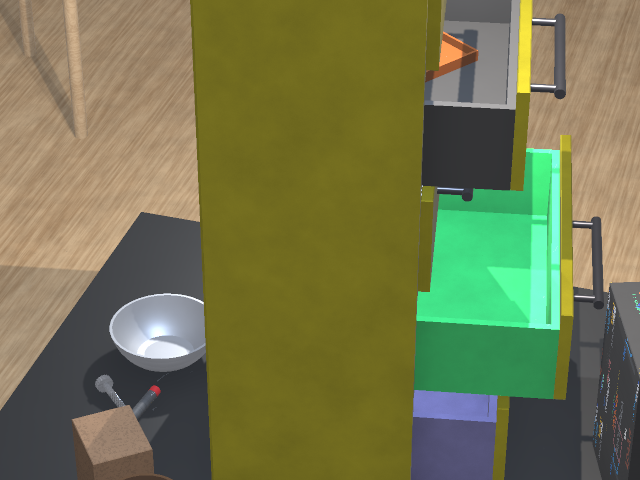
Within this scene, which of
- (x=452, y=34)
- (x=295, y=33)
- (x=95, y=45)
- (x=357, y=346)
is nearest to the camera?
(x=295, y=33)

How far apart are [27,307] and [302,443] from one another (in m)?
1.471

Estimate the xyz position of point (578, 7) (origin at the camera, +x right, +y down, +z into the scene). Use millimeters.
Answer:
(594, -534, 4206)

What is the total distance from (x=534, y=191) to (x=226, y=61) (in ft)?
1.863

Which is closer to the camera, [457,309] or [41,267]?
[457,309]

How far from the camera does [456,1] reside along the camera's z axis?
6.411 feet

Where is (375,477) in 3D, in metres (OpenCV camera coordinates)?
(0.057, 0.244, 1.878)

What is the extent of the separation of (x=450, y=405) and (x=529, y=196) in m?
0.262

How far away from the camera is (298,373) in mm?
1812

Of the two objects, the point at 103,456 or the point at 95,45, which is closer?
the point at 103,456

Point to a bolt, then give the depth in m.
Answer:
(106,386), 2.034 m

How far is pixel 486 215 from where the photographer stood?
2.094 meters

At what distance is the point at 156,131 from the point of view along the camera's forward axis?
3747mm

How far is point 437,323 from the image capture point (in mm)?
1787

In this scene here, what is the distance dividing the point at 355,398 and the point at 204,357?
12.78 inches

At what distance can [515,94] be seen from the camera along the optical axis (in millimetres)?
1667

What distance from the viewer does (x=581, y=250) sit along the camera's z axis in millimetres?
3389

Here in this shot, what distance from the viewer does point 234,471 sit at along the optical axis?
6.213 feet
